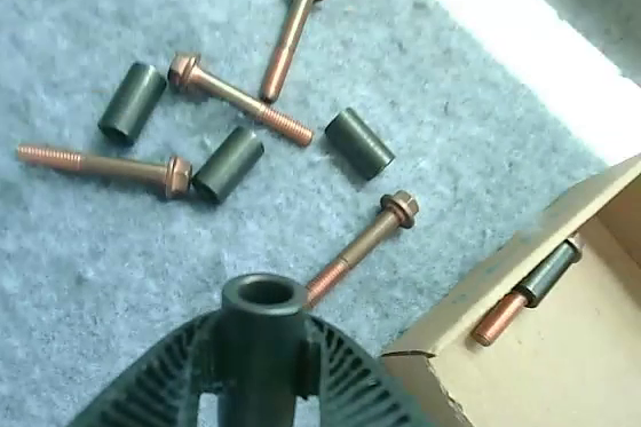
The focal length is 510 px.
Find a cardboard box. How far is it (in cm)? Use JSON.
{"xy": [538, 410], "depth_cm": 25.0}
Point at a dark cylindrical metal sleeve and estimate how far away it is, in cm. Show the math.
Location: (139, 93)
Edges: (111, 140), (153, 67)
Size in the image = sqrt((153 - 111)^2 + (140 - 67)^2) = 84 px
Real size ≈ 3.8 cm
Depth = focal length * real size / size in the image = 510 * 3.8 / 84 = 23.1 cm
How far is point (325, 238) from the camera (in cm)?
25.1
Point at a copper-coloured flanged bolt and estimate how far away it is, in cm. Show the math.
Location: (187, 74)
Edges: (172, 63), (304, 126)
Size in the image = sqrt((304 - 172)^2 + (126 - 63)^2) = 146 px
Real size ≈ 6.9 cm
Depth = focal length * real size / size in the image = 510 * 6.9 / 146 = 24.1 cm
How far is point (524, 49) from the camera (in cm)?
30.5
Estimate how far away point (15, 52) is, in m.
0.240
